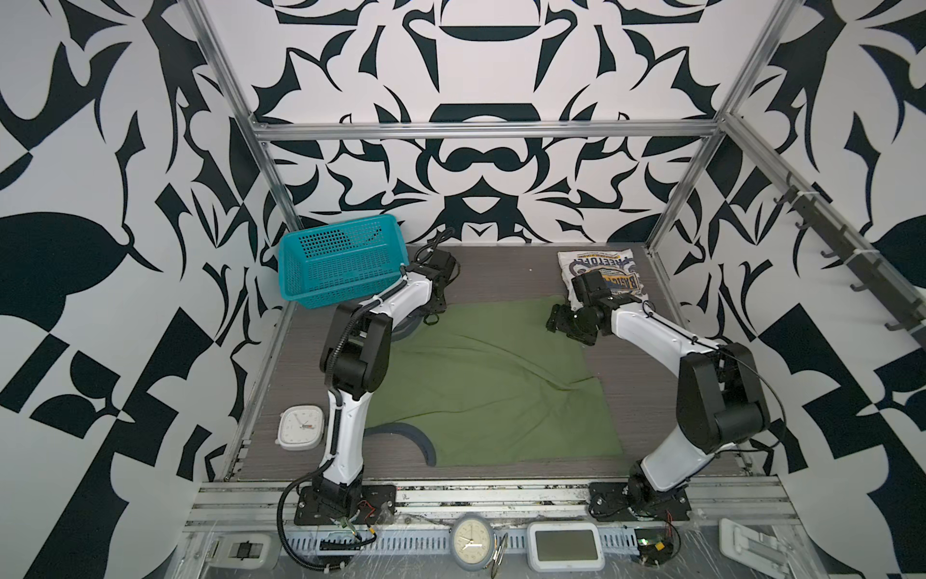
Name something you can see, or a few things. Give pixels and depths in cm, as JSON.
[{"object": "horizontal aluminium frame bar", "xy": [544, 130], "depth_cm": 94.5}, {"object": "small green circuit board", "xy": [658, 543], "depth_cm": 71.4}, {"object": "white digital display", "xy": [565, 547], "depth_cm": 67.0}, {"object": "white plastic stand", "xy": [745, 544], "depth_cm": 68.9}, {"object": "round analog clock", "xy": [471, 536], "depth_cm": 68.0}, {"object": "small white square clock", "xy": [300, 428], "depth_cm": 82.4}]
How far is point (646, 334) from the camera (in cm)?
59.0
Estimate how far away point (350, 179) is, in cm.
109.7
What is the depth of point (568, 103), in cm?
92.2
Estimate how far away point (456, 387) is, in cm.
91.5
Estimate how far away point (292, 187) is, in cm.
111.4
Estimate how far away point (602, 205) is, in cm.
117.1
